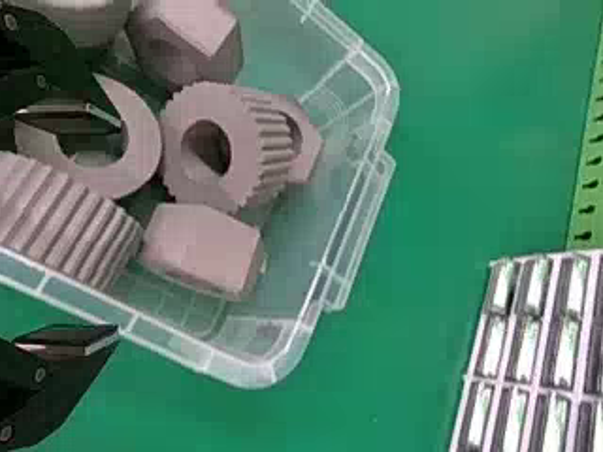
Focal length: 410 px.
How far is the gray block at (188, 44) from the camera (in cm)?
34.2
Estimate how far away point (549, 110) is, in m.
0.70
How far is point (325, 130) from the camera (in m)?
0.41
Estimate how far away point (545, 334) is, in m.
0.44
